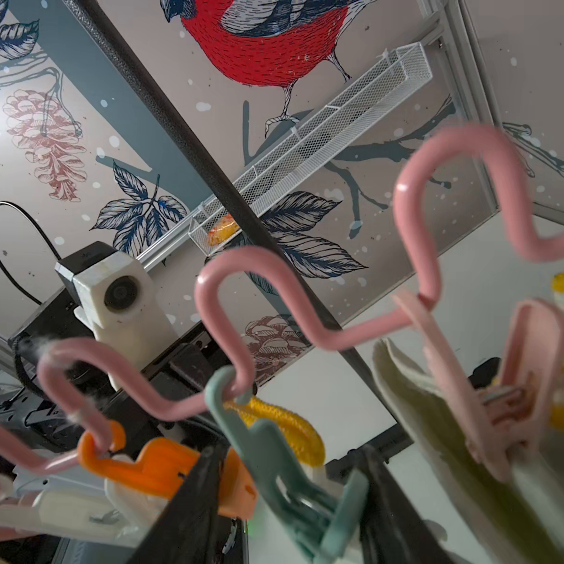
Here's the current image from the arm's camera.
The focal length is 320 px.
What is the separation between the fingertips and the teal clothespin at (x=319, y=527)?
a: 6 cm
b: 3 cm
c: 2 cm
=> c
